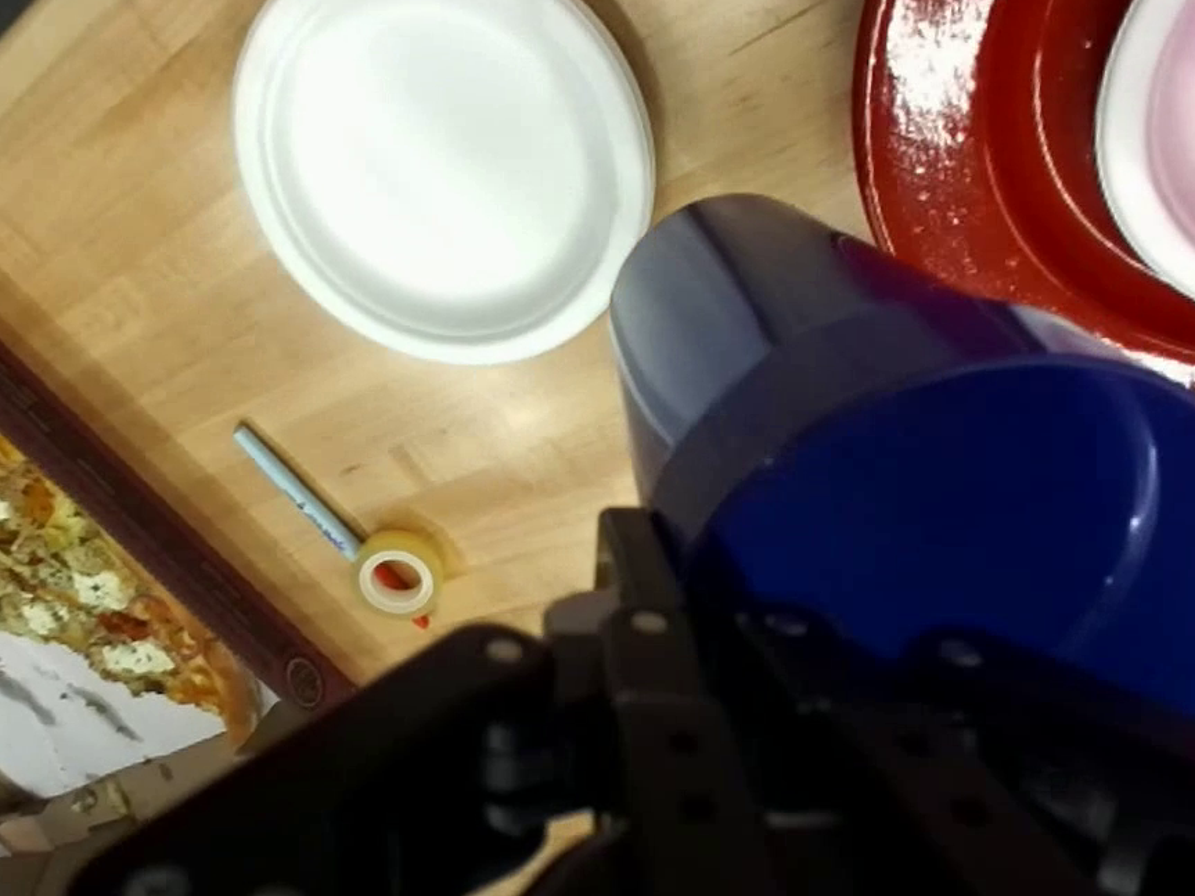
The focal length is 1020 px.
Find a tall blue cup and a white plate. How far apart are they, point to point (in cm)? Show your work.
Tall blue cup: at (922, 471), depth ≈ 19.8 cm
White plate: at (442, 118), depth ≈ 35.2 cm
Difference across the image ≈ 15.7 cm
Depth difference = 35.2 − 19.8 = 15.4 cm
Distance = √(difference across the image² + depth difference²) = √(15.7² + 15.4²) = 22.0 cm
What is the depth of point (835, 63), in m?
0.308
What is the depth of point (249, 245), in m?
0.424
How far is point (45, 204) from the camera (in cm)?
44.8
